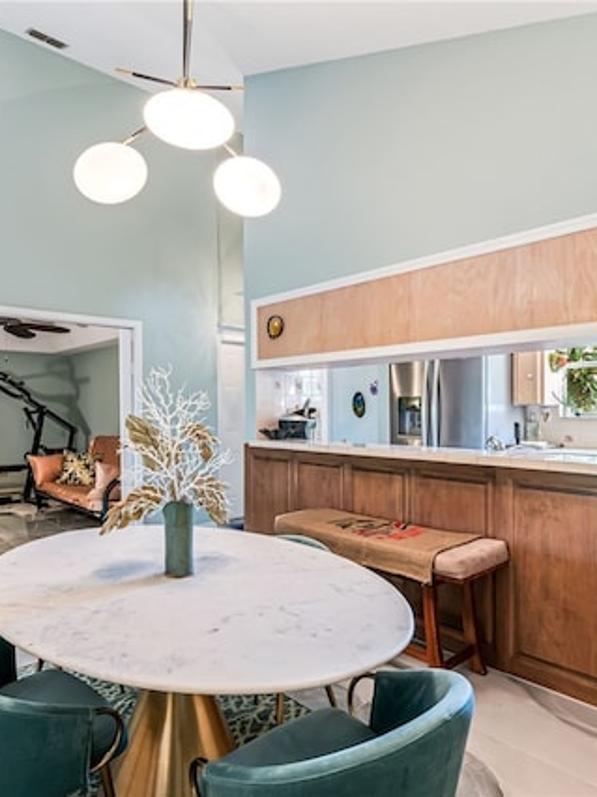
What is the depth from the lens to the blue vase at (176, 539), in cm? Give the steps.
Opposite edges: (177, 500), (177, 578)
Real size parallel to the image plane ≈ 25.1 cm
Apparent size = 578 - 500 = 78 px
Focal length ≈ 540 px
Depth = focal length * real size / apparent size = 540 * 25.1 / 78 = 173.8 cm
